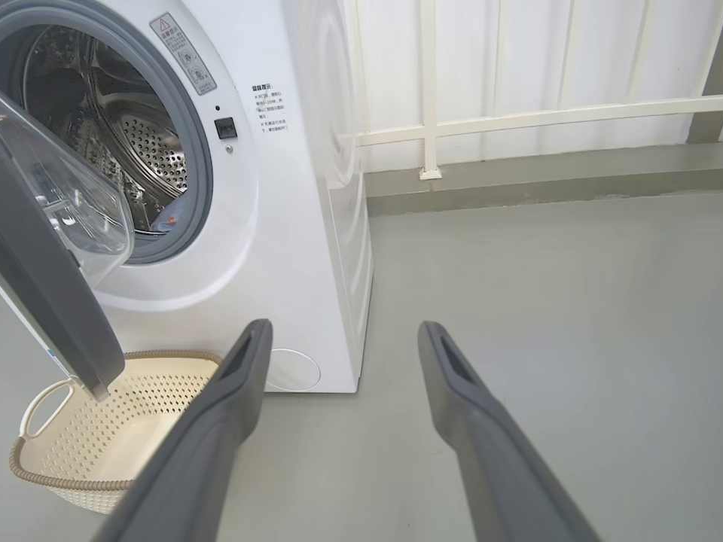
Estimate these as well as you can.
the spot at pixel (640, 80) range from camera - 1070 millimeters
the spot at pixel (352, 449) distance from lens - 543 millimeters
farther one between the spot at pixel (465, 267) and the spot at pixel (10, 502) - the spot at pixel (465, 267)
the spot at pixel (600, 225) distance to camera - 1002 millimeters
the spot at pixel (721, 82) camera depth - 1038 millimeters
